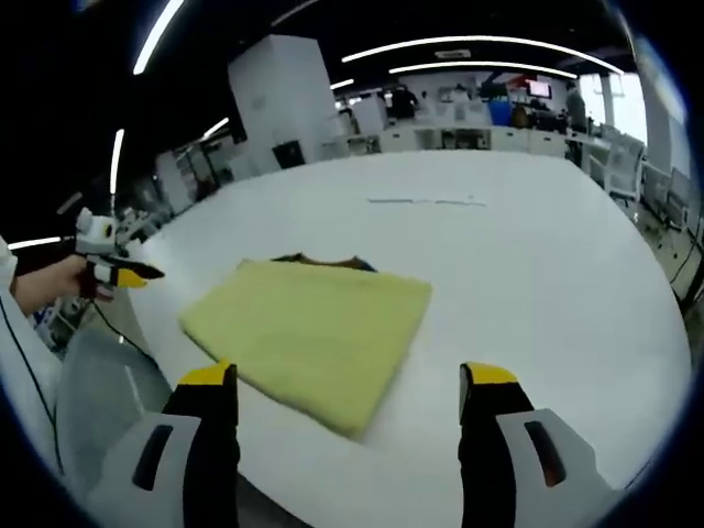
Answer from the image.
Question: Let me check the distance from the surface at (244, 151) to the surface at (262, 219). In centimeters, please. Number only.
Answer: 327.5

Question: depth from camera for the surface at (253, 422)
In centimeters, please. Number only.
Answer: 18.5

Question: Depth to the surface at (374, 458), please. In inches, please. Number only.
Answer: 5.5

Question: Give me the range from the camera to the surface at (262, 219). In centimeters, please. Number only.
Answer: 68.4

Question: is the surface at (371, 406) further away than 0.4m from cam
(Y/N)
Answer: N

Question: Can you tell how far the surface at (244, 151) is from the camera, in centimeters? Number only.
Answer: 314.4

